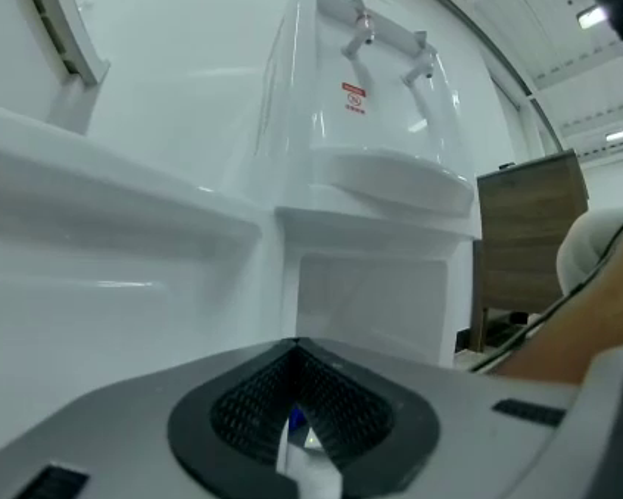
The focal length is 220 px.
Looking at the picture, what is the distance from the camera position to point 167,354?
135mm

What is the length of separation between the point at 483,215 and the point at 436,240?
80.7cm

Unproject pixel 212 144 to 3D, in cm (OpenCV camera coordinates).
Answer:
(-22.9, -24.5, 45.4)

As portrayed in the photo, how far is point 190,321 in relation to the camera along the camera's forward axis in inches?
5.74

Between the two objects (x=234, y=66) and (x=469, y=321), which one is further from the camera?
(x=469, y=321)

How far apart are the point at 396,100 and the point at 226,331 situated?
0.36 metres

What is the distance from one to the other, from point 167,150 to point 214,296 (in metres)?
0.45

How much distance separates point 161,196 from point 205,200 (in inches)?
1.12

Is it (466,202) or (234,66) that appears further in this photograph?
(234,66)

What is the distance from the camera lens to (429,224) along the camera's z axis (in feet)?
0.76

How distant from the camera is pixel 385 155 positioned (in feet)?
0.58

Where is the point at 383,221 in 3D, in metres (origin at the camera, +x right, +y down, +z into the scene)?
(0.068, -0.026, 0.205)

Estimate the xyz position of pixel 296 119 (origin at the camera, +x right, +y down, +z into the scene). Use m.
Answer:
(-0.012, -0.116, 0.179)

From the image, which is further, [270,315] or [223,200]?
[270,315]

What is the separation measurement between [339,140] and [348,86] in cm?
8.9

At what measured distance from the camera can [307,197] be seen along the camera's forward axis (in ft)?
0.58

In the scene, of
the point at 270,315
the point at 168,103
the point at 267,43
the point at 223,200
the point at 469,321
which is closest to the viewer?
the point at 223,200

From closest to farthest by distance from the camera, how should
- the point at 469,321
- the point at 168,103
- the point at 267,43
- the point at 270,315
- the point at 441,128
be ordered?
the point at 270,315 → the point at 441,128 → the point at 168,103 → the point at 267,43 → the point at 469,321

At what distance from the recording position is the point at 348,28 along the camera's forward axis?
251 mm

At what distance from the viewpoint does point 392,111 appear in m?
0.27

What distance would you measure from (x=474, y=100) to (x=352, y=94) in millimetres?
1549

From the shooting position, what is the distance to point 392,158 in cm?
17.9

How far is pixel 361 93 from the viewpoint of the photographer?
24.8cm
